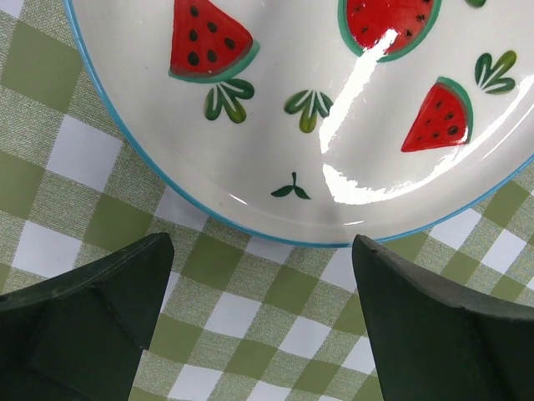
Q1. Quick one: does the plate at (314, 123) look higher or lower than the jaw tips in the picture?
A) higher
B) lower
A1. A)

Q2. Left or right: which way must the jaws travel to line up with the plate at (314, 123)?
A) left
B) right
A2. B)

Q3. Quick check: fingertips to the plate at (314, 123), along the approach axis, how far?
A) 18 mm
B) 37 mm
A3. B)

